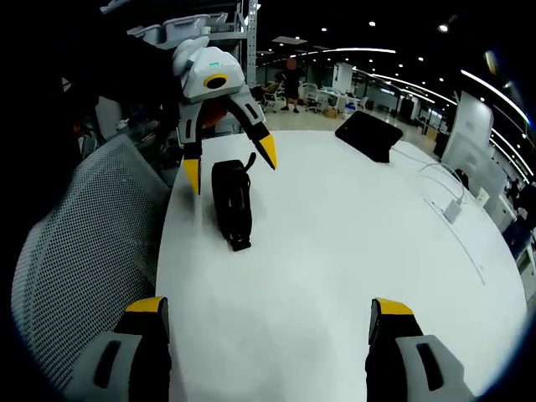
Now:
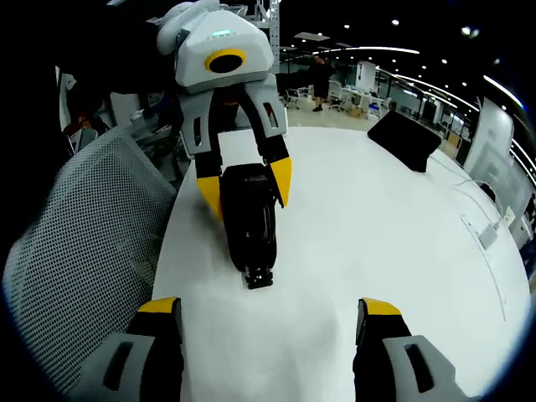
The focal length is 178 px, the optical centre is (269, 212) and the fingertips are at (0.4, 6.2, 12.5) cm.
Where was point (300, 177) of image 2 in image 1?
[272, 172]
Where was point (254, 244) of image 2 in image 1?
[236, 215]
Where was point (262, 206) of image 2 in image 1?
[239, 187]
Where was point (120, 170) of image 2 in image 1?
[125, 171]
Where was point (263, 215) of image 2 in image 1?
[241, 192]
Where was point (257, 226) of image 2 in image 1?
[236, 198]
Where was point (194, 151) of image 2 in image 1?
[185, 141]
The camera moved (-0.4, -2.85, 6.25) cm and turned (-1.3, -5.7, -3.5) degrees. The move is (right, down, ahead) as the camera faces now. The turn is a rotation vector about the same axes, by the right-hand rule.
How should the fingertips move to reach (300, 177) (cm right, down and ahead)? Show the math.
Same point in image 1: (272, 172)
Lens distortion: small
Without the rotation = (272, 172) rotated by (1.3, 5.7, 3.5) degrees = (292, 168)
Disparity in y = 168 - 177 = -9 px, too small to triangulate
Estimated depth ~ 28.8 cm
Right of the camera = (x - centre x) * depth / focal length = (300 - 269) * 28.8 / 178 = 5.0 cm
Down from the camera = (y - centre y) * depth / focal length = (177 - 212) * 28.8 / 178 = -5.7 cm
Offset = (right, down, depth) - fingertips = (5.0, -5.7, 28.8) - (0.4, 6.2, 12.5) = (4.6, -11.9, 16.3) cm
Between the fingers? no
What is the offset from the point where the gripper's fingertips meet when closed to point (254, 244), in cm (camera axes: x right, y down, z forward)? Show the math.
Same point in image 1: (236, 215)
Lens distortion: small
Without the rotation = (236, 215) rotated by (1.3, 5.7, 3.5) degrees = (254, 209)
Disparity in y = 209 - 244 = -35 px
Pixels from centre = 209 - 212 = -3 px
Depth = (focal length * move down - pixels from centre * move ahead) / disparity = (178 * (-2.85) - (-3) * 6.25) / (-35) = (-507.3 - (-18.75)) / (-35) = -488.55 / (-35) = 14.0 cm
Right of the camera = (x - centre x) * depth / focal length = (254 - 269) * 14.0 / 178 = -1.2 cm
Down from the camera = (y - centre y) * depth / focal length = (244 - 212) * 14.0 / 178 = 2.5 cm
Offset = (right, down, depth) - fingertips = (-1.2, 2.5, 14.0) - (0.4, 6.2, 12.5) = (-1.6, -3.7, 1.5) cm
Between the fingers? no
